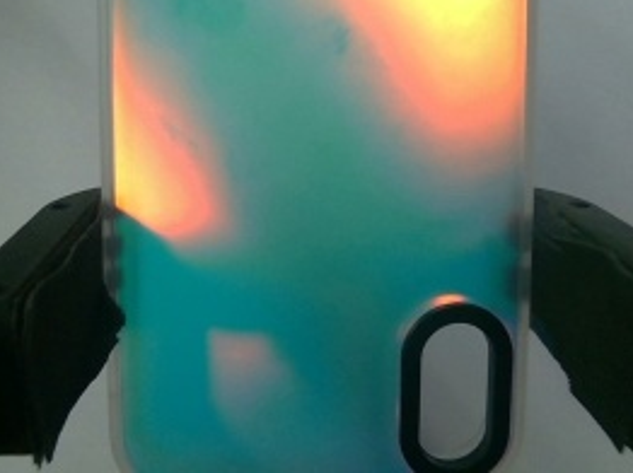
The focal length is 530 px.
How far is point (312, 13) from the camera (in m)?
0.086
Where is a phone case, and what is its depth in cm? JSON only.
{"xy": [317, 189], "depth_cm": 8.6}
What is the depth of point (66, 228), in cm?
7.8
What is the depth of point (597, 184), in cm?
15.8
